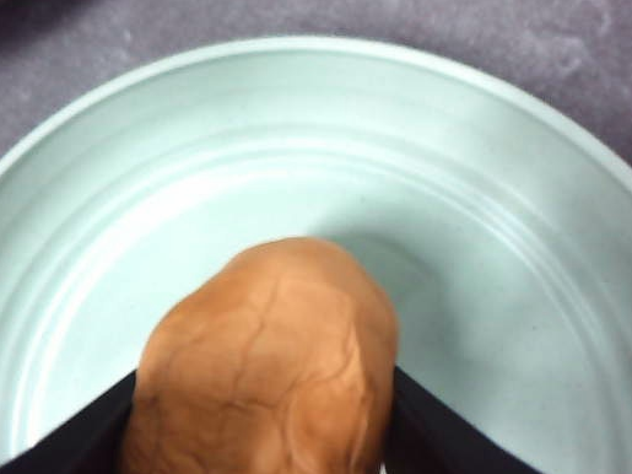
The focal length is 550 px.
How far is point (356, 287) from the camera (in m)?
0.102
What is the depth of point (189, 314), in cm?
9.8
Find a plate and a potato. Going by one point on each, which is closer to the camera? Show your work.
Plate: at (484, 206), depth ≈ 13.2 cm
Potato: at (252, 448), depth ≈ 8.5 cm
Depths: 8.5 < 13.2
Answer: potato
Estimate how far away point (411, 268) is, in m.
0.142
